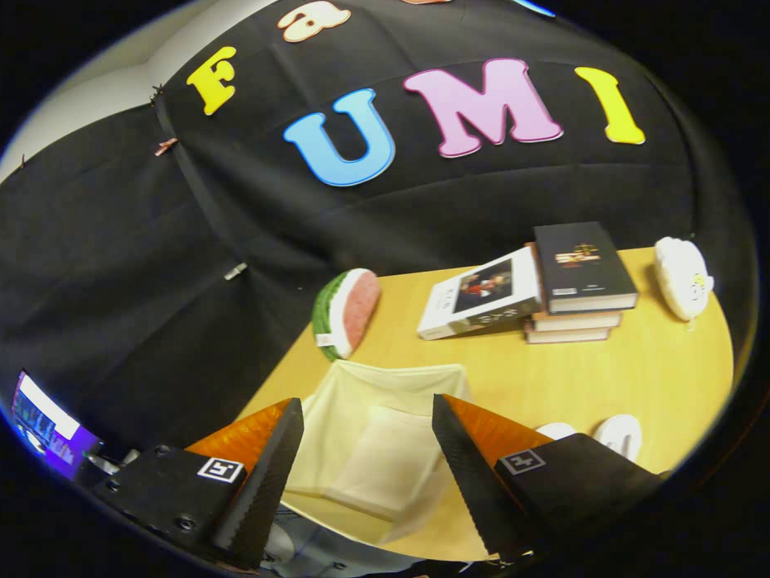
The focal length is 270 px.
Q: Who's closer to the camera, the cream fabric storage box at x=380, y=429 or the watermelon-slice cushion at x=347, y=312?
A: the cream fabric storage box
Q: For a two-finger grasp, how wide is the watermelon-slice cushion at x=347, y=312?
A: roughly 14 centimetres
